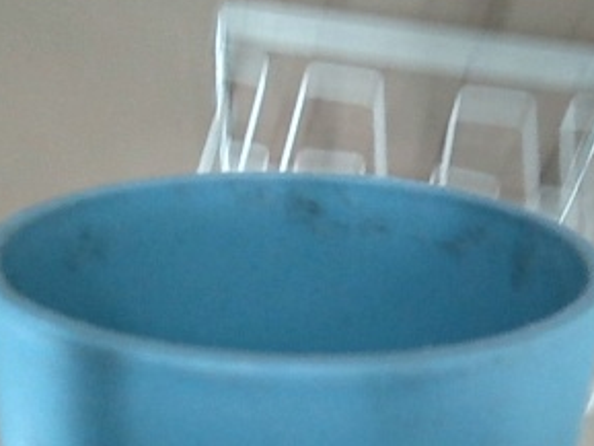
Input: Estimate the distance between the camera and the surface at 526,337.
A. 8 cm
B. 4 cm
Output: A. 8 cm
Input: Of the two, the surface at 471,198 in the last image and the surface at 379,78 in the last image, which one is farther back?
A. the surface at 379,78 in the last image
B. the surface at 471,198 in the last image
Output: A. the surface at 379,78 in the last image
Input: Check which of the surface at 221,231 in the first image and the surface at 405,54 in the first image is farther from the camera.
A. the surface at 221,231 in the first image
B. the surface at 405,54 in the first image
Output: B. the surface at 405,54 in the first image
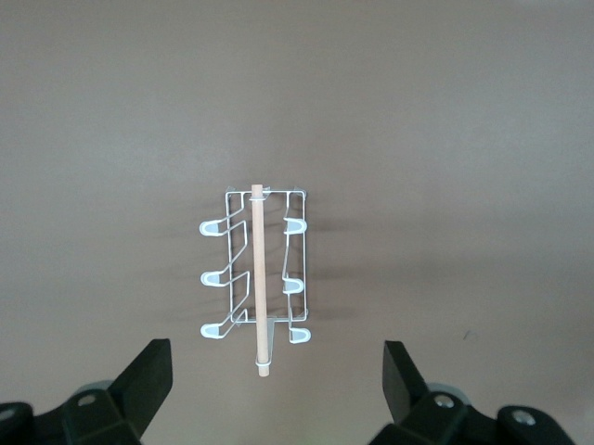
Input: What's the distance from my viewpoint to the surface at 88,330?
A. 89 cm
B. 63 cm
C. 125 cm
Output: B. 63 cm
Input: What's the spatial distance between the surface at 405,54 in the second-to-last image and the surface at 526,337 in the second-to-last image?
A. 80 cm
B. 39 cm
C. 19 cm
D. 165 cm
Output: B. 39 cm
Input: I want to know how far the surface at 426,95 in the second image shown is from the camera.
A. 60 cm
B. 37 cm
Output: A. 60 cm
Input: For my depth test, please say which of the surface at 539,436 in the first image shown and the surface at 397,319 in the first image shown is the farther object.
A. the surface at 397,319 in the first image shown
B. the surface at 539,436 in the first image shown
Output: A. the surface at 397,319 in the first image shown
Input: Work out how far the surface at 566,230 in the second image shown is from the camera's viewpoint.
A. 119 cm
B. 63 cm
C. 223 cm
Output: B. 63 cm
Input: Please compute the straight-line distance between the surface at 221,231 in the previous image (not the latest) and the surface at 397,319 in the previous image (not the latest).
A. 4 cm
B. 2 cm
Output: A. 4 cm
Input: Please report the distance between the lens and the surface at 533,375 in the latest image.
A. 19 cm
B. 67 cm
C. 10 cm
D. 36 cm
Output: B. 67 cm
